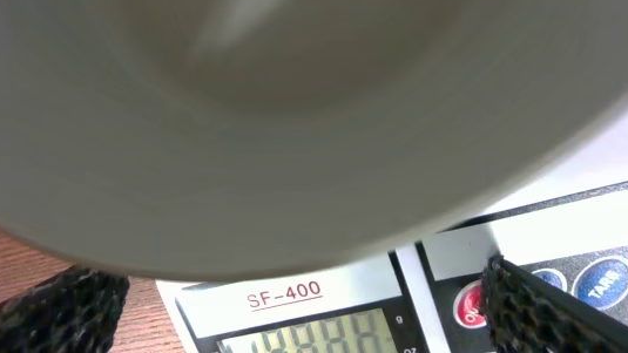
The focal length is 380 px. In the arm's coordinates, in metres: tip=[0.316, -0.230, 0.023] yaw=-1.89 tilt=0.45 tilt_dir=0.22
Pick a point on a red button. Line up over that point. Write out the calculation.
Red button: pixel (468, 318)
Where the gripper would land: (317, 261)
Gap right in the image ~ 0.041 m
Gap up in the image ~ -0.013 m
Image right, in the arm's axes = (cos(yaw), sin(yaw)) = (cos(-1.89), sin(-1.89)) = (-0.314, -0.949)
Image up, in the arm's axes = (-sin(yaw), cos(yaw)) = (0.949, -0.314)
Move = gap right * image right + gap up * image up = 0.041 * (-0.314, -0.949) + (-0.013) * (0.949, -0.314) = (-0.025, -0.035) m
New position = tip + move = (0.316, -0.230) + (-0.025, -0.035) = (0.291, -0.265) m
Distance to move = sqrt((-0.025)**2 + (-0.035)**2) = 0.043 m
Lined up to begin with (within 0.02 m)? 0.043 >= 0.02, so no
